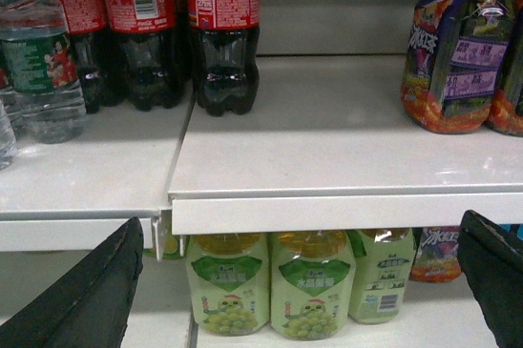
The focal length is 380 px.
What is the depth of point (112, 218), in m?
0.325
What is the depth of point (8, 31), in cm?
34.5
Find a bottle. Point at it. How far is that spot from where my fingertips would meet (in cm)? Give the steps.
Where the fingertips would meet: at (297, 226), depth ≈ 10.1 cm
Bottle: at (464, 15), depth ≈ 35.3 cm
Forward = object depth − fingertip depth = 35.3 − 10.1 = 25.2 cm
Right of the fingertips ≈ 17.9 cm
Down from the fingertips ≈ -14.0 cm
Straight-line distance = √(forward² + right² + down²) = √(25.2² + 17.9² + (-14.0)²) = 33.9 cm
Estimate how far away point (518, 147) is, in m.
0.380
